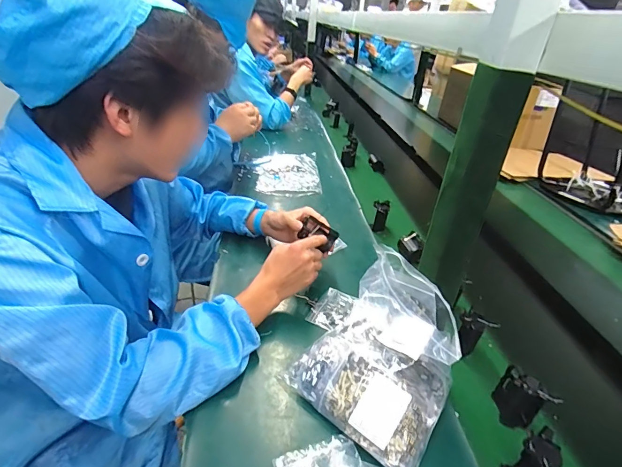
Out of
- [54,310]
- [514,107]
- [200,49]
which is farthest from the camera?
[200,49]

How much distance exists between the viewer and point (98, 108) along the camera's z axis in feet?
1.465

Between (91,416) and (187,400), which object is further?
(187,400)

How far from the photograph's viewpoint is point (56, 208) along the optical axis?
1.503 feet

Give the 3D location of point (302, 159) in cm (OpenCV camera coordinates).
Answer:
(-3.0, -25.5, 127.9)

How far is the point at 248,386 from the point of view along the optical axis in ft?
1.680

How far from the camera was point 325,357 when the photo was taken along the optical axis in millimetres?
501

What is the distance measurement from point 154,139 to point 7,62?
160mm

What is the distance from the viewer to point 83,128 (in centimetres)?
46.2

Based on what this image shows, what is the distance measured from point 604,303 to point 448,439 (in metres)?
0.710

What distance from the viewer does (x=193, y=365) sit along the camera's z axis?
18.70 inches

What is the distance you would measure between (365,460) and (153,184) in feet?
1.908

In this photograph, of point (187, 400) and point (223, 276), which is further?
point (223, 276)

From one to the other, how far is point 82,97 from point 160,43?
0.115m

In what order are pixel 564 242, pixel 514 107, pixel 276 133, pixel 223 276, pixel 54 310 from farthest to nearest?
pixel 276 133, pixel 564 242, pixel 223 276, pixel 54 310, pixel 514 107

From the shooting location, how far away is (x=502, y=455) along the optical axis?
0.474 m

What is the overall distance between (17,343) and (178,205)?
457mm

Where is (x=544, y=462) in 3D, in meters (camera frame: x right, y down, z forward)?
(0.250, 0.245, 0.397)

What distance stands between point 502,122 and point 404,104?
2.280 meters

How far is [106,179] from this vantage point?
0.509 metres

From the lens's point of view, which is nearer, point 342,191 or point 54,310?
point 54,310

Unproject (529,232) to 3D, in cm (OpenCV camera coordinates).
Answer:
(67.0, -0.4, 113.6)

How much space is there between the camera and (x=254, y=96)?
59.95 inches
